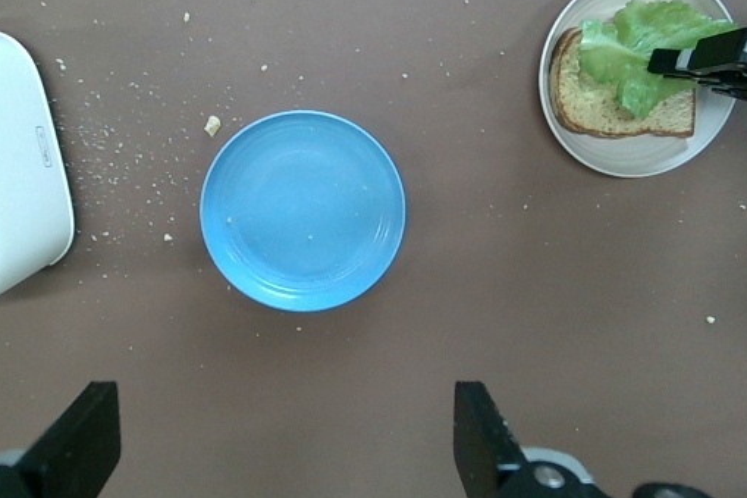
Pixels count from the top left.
To turn away from the lettuce, should the wrist camera pan right or left? -> Left.
To protect a centred gripper from the lettuce, on which side should a bumper pad go, right or left? -> Right.
